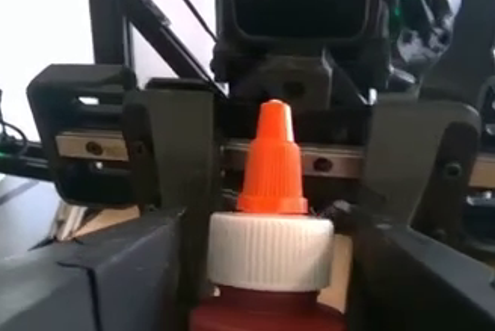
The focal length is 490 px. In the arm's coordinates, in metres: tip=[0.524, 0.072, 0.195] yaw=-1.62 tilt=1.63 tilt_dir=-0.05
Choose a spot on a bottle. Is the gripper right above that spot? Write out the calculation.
Bottle: pixel (269, 298)
Going straight down, the gripper lands at: (275, 232)
Gap right in the image: about -0.002 m
Gap up in the image: about -0.019 m
Image right, in the arm's axes = (cos(yaw), sin(yaw)) = (cos(-1.62), sin(-1.62)) = (-0.049, -0.999)
Image up, in the arm's axes = (-sin(yaw), cos(yaw)) = (0.999, -0.049)
Move = gap right * image right + gap up * image up = -0.002 * (-0.049, -0.999) + (-0.019) * (0.999, -0.049) = (-0.019, 0.003) m
Target = tip + move = (0.524, 0.072) + (-0.019, 0.003) = (0.505, 0.075) m
Distance to move = sqrt((-0.019)^2 + 0.003^2) = 0.019 m
Lined up (within 0.02 m)? 0.019 < 0.02, so yes
